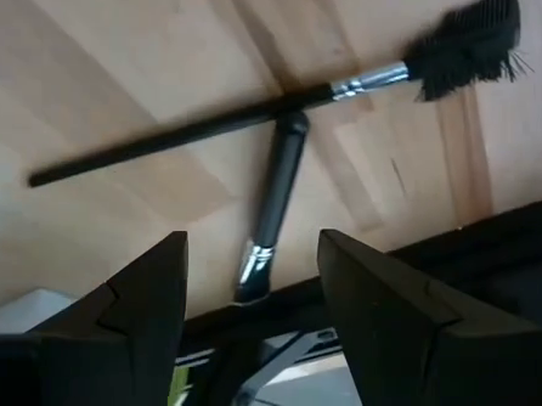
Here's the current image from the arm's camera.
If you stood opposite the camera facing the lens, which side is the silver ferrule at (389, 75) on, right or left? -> left
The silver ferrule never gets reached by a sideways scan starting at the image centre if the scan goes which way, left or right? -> left
